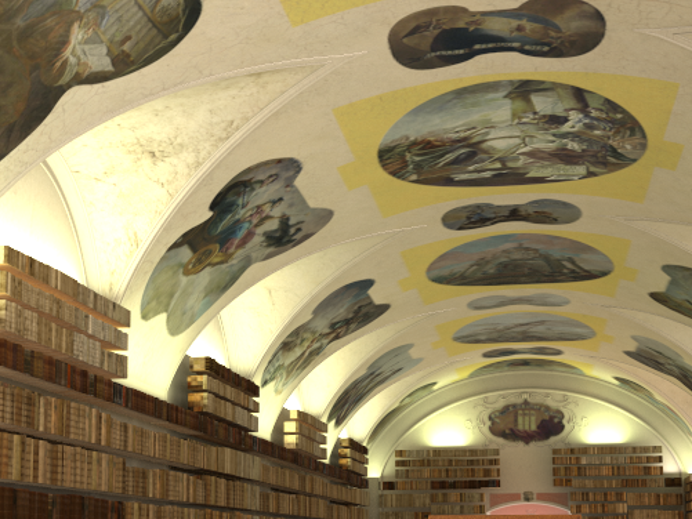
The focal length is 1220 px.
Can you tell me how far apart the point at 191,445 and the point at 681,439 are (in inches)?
974

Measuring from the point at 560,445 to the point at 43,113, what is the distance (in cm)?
3057

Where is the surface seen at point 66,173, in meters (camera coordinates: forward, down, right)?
(15.59, -1.10, -3.56)

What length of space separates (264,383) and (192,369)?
5163 mm

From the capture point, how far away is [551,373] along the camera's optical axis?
1599 inches

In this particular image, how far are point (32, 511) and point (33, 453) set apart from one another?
0.63 metres

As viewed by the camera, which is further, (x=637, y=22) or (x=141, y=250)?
(x=141, y=250)

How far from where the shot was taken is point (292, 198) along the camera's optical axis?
1819cm

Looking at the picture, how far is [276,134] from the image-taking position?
51.9 ft

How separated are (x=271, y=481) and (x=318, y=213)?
288 inches

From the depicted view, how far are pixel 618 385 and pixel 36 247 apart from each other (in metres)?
28.6

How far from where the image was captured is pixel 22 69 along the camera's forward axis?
1134cm

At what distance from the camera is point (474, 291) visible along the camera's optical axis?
92.2 ft

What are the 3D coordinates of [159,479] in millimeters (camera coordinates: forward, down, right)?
(17049, 3114, -2639)

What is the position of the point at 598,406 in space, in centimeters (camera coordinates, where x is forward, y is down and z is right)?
(4013, 481, 822)

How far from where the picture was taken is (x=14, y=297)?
41.2 ft

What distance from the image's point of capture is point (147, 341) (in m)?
18.0

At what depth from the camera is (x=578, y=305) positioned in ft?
96.8

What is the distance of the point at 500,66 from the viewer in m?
15.3

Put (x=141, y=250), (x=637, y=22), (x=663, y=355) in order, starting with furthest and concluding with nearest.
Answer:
(x=663, y=355), (x=141, y=250), (x=637, y=22)

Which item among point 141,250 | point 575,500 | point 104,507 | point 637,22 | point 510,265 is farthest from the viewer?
point 575,500

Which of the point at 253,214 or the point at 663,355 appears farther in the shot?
the point at 663,355

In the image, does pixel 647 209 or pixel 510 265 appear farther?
pixel 510 265
